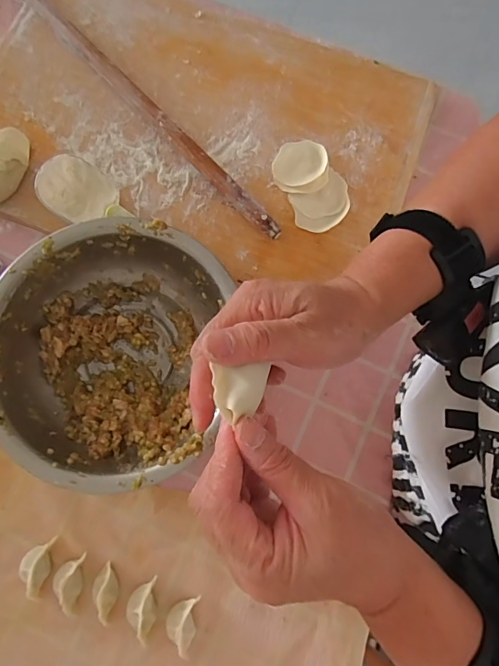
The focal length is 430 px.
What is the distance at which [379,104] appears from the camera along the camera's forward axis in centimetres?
58.9

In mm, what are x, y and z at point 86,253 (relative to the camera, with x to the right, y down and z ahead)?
(-190, -94, 488)

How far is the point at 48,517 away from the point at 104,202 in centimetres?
37.4

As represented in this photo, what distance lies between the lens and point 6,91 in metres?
0.55

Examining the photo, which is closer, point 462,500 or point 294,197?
point 462,500

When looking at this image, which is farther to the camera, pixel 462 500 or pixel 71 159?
pixel 71 159

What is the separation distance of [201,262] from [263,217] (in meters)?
0.10

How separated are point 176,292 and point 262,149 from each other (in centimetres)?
22.3

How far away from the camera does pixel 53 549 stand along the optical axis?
48.9 cm

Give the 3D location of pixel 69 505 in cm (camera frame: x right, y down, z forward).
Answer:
(-20.2, 19.0, 48.5)

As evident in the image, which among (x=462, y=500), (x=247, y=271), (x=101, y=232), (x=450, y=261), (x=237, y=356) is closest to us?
(x=237, y=356)

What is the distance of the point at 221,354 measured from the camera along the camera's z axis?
231 millimetres

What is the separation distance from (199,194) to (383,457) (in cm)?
39.8

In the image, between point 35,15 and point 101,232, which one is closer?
point 101,232

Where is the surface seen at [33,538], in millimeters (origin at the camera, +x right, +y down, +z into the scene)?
(-243, 228, 489)

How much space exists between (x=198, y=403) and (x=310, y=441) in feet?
1.09

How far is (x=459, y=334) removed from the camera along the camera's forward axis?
1.003ft

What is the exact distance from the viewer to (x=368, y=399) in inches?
22.05

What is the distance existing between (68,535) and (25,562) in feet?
0.15

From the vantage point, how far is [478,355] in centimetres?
33.1

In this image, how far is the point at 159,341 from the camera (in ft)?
1.74

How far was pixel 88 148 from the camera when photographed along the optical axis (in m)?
0.54

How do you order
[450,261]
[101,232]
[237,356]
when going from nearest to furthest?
[237,356], [450,261], [101,232]
